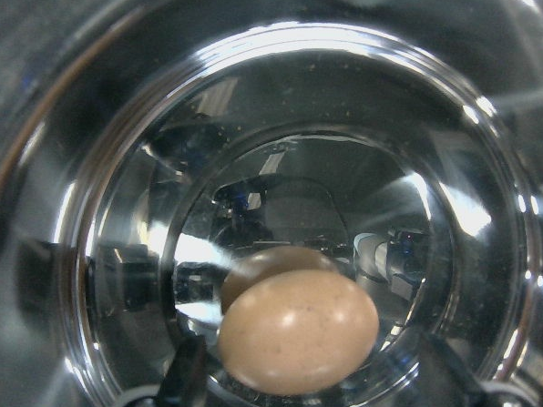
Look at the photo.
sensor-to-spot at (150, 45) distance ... 15.7 centimetres
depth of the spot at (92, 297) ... 17.0 centimetres
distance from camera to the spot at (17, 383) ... 13.8 centimetres
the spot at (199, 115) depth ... 17.4 centimetres
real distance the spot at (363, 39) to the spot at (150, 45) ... 8.3 centimetres
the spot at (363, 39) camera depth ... 16.7 centimetres
